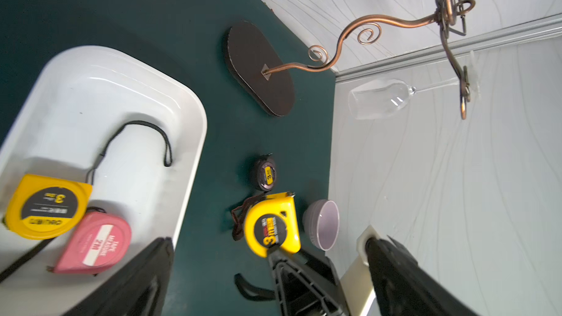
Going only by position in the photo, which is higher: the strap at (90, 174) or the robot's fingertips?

the strap at (90, 174)

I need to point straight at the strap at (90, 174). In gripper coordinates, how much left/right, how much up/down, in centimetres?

left 21.5 centimetres, then down 6.1 centimetres

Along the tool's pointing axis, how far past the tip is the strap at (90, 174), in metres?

0.137 metres

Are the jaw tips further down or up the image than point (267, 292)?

up

